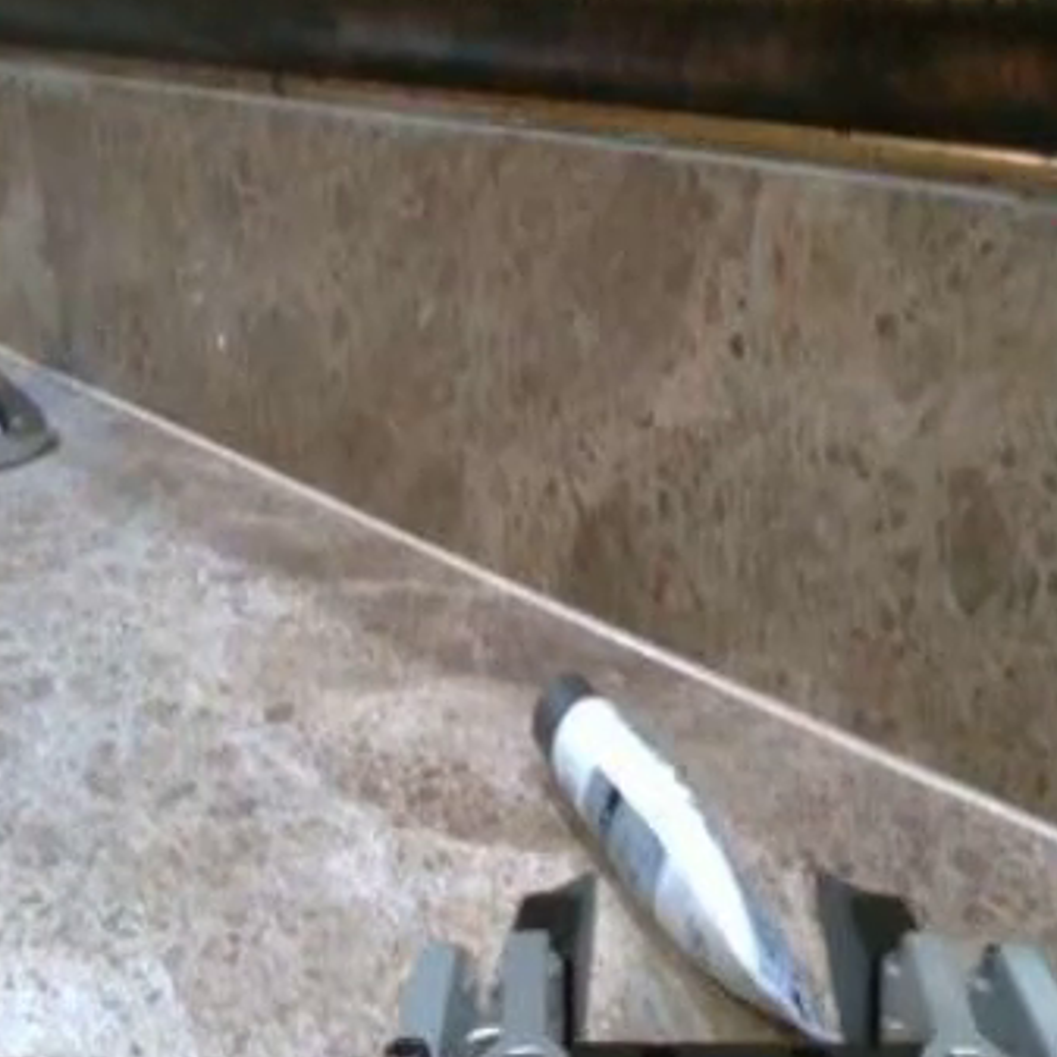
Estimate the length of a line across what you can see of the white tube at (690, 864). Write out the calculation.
Real size ≈ 2.6 cm
Opposite edges: (636, 906), (723, 840)
Size in pixels = √((723 − 636)² + (906 − 840)²) = 109 px
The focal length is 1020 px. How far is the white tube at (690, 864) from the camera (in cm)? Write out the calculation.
Depth = focal length × real size ÷ size in pixels = 1020 × 2.6 ÷ 109 = 24.3 cm
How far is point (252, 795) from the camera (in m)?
0.288
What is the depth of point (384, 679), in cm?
33.4
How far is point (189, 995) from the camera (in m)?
0.233
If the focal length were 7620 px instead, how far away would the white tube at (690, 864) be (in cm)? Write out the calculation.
Depth = focal length × real size ÷ size in pixels = 7620 × 2.6 ÷ 109 = 181.8 cm
